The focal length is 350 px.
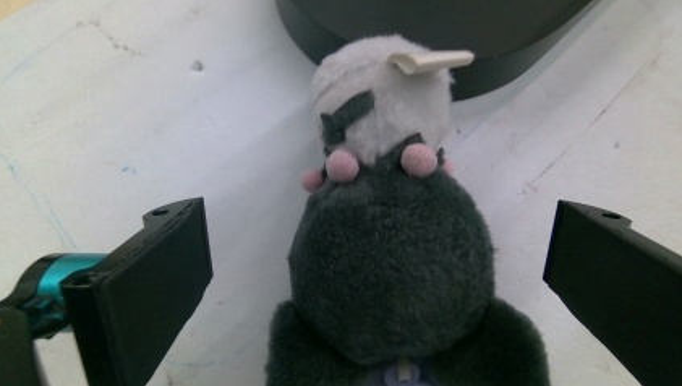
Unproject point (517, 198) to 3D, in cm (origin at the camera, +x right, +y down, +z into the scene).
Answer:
(7.5, 0.2, 14.9)

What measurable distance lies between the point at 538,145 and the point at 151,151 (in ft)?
0.570

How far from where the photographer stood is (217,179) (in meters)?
0.153

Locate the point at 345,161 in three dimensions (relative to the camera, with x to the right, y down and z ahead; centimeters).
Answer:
(0.1, -0.9, 9.8)

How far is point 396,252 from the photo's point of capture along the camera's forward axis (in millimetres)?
89

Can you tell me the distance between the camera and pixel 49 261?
0.072 m

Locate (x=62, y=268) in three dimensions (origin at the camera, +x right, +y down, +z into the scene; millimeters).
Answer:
(-56, 15, 70)

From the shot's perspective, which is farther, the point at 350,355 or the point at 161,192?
the point at 161,192

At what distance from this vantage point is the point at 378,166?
99 millimetres

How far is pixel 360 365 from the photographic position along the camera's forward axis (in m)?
0.101

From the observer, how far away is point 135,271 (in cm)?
6.3

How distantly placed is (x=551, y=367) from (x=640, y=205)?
0.079m

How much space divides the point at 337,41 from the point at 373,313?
0.105 metres

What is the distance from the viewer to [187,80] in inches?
6.64

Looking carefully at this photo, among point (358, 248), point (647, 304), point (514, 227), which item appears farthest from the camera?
point (514, 227)

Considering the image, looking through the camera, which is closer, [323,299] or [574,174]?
[323,299]

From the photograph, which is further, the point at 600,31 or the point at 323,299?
the point at 600,31

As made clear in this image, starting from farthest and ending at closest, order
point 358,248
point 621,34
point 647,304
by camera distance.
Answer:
point 621,34 → point 358,248 → point 647,304

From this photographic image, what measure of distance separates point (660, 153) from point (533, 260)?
0.260 ft

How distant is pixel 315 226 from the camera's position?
0.098m

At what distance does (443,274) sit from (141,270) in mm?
68

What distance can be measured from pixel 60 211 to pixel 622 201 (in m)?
0.240

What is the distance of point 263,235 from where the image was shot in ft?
0.478
